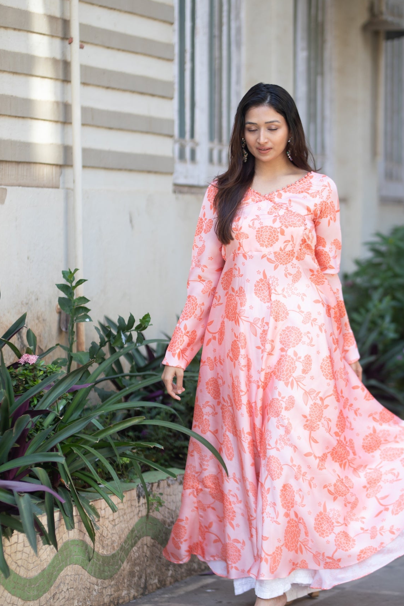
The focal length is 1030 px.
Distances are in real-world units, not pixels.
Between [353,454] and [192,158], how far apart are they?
2824mm

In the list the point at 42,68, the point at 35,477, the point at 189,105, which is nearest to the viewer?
the point at 35,477

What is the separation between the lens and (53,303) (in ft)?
16.1

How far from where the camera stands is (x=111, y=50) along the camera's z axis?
527 centimetres

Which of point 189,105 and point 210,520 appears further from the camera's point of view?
point 189,105

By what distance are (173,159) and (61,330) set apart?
137cm

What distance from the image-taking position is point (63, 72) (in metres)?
4.94

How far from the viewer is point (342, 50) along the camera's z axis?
7991mm

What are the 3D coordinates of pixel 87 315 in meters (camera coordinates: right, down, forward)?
(-0.51, 0.05, 4.58)

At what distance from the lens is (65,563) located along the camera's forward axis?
3.87 metres

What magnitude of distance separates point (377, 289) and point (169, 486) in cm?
334

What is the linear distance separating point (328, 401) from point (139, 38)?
2.45 meters

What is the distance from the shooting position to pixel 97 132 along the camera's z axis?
5.19 m

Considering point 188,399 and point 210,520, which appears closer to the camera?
point 210,520

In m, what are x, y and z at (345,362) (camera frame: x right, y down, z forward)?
(0.59, 0.25, 4.23)

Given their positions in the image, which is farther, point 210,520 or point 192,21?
point 192,21

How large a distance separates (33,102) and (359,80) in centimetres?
381

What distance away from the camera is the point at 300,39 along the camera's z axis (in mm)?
7627

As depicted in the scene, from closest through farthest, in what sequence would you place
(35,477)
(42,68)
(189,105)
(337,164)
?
(35,477)
(42,68)
(189,105)
(337,164)

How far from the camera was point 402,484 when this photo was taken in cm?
392

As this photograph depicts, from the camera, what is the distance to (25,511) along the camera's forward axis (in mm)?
3227

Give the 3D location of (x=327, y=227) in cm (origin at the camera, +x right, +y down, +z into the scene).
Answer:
(50, -30, 410)

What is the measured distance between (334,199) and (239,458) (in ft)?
3.60
